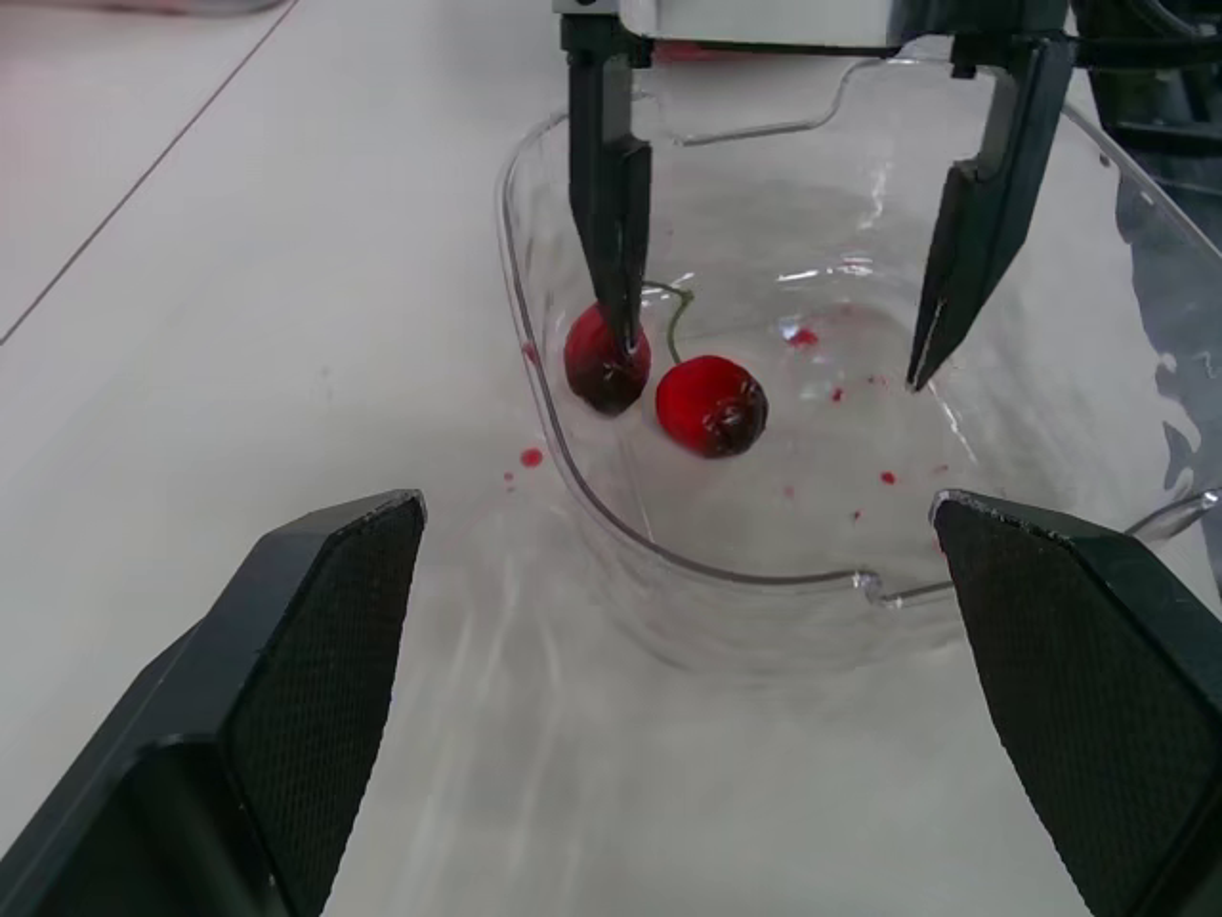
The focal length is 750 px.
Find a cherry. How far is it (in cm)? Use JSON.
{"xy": [711, 402], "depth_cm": 22.4}
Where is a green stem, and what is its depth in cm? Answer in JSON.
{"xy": [684, 295], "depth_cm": 27.2}
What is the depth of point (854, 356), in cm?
25.7
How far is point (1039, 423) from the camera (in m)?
0.241
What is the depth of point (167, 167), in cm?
32.3
